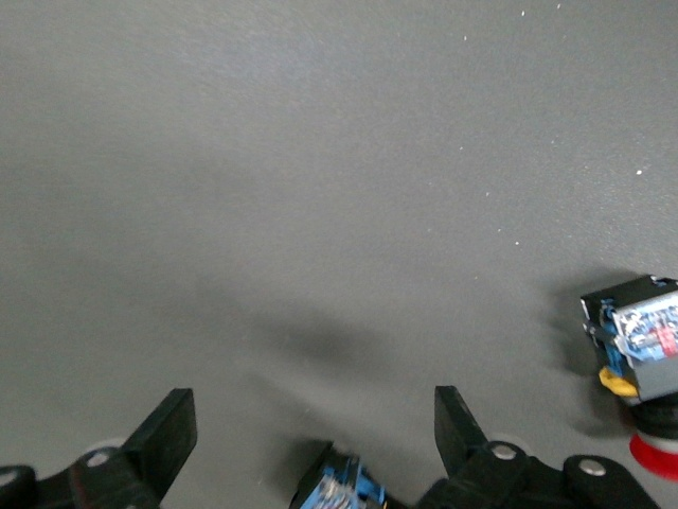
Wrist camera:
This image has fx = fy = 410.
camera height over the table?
18.7 cm
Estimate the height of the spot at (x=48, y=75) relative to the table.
0.0 cm
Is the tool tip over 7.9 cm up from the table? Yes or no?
no
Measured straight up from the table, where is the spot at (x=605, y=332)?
1.9 cm
